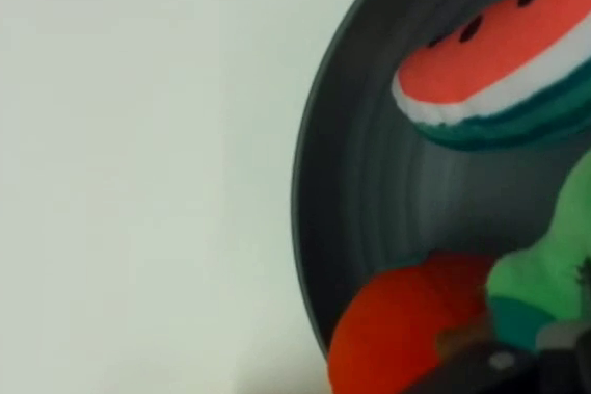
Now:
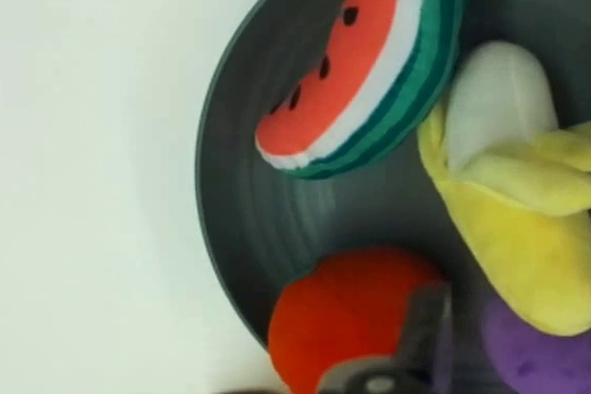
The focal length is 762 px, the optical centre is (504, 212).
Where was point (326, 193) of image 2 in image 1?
[455, 175]
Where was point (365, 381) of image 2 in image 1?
on the gripper
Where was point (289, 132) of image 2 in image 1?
[448, 73]
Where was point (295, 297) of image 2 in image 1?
[389, 292]
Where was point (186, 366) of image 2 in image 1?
[215, 345]
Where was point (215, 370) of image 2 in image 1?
[247, 360]
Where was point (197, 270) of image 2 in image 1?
[266, 230]
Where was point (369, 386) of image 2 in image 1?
on the gripper
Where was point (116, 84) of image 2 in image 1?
out of view
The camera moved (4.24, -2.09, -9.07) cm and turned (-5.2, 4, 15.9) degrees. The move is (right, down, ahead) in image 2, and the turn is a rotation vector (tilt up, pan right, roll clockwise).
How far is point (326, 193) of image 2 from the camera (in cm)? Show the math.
Match in image 1: (455, 175)
Lens distortion: small
Without the rotation = (455, 175) rotated by (5.2, -4, -15.9) degrees = (383, 128)
Disparity in y = 128 - 193 = -65 px
Pixels from centre = 128 - 212 = -84 px
Depth = (focal length * move down - pixels from centre * move ahead) / disparity = (762 * (-2.09) - (-84) * (-9.07)) / (-65) = (-1592.58 - 761.88) / (-65) = -2354.46 / (-65) = 36.2 cm
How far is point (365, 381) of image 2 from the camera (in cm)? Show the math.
Match in image 1: it moves with the camera, so can't triangulate
Estimated depth ~ 11.5 cm
